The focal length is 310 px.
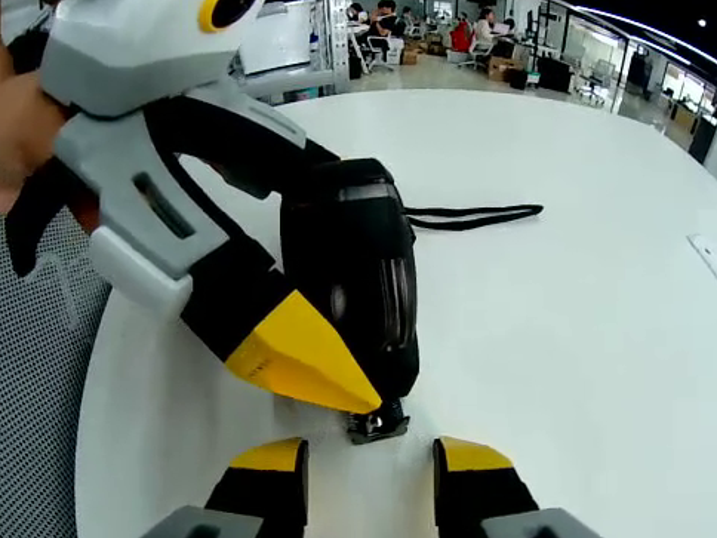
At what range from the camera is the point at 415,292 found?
0.335 ft

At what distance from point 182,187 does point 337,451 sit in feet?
0.386

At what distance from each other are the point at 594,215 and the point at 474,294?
170 millimetres

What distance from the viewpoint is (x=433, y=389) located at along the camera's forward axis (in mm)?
136

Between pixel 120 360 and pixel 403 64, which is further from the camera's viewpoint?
pixel 403 64

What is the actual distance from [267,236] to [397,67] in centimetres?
446.5

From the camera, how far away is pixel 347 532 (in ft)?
0.305

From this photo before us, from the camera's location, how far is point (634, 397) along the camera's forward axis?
113mm

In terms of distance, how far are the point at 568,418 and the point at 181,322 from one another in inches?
8.87

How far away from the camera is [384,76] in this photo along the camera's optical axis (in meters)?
3.288

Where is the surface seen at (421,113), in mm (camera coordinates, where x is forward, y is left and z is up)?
(391, -84, 217)

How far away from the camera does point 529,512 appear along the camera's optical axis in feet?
0.155

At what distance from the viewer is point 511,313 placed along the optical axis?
0.529ft

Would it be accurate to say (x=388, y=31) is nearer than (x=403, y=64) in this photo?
Yes

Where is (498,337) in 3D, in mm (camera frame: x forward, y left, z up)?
(152, -74, -35)

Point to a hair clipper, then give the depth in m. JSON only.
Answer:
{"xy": [357, 276], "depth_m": 0.096}

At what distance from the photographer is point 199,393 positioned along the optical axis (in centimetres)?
13.9

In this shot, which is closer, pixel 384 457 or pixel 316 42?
pixel 384 457
